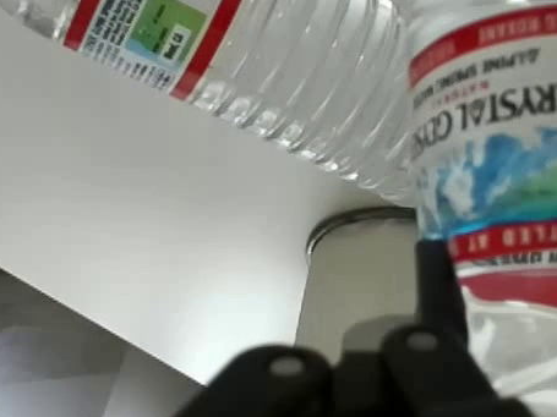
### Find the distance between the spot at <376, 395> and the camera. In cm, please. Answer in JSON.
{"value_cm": 12.0}

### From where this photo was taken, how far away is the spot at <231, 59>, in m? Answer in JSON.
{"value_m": 0.283}

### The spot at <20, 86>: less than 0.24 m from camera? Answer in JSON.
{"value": false}

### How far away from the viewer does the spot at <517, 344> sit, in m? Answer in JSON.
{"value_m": 0.153}

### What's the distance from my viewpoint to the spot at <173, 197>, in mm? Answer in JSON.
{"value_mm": 492}

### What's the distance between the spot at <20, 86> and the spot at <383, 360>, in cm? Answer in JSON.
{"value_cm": 34.3}

